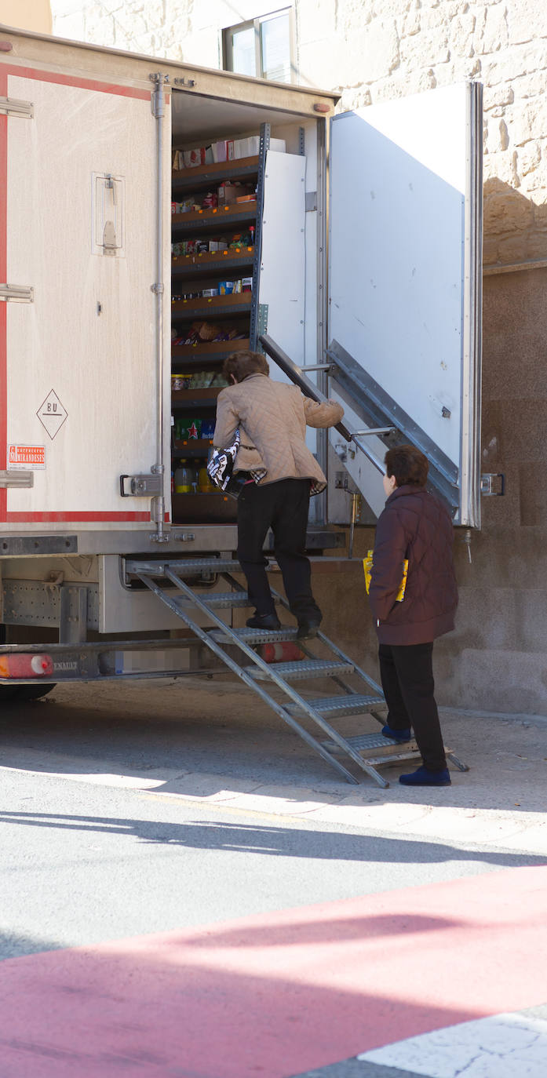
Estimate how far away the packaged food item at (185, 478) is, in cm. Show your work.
Endpoints: (185, 460), (185, 493)
Actual size ≈ 24.7 cm
Size in the image = 493 − 460 = 33 px
Focal length ≈ 2710 px
Distance = focal length × actual size / size in the image = 2710 × 24.7 / 33 = 2028.4 cm
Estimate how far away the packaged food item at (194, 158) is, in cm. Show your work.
Endpoints: (178, 161), (212, 154)
Actual size ≈ 25.2 cm
Size in the image = √((212 − 178)² + (161 − 154)²) = 35 px
Distance = focal length × actual size / size in the image = 2710 × 25.2 / 35 = 1951.2 cm
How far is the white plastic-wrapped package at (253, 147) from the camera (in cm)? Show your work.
Endpoints: (233, 150), (285, 142)
Actual size ≈ 35.9 cm
Size in the image = √((285 − 233)² + (150 − 142)²) = 53 px
Distance = focal length × actual size / size in the image = 2710 × 35.9 / 53 = 1835.6 cm
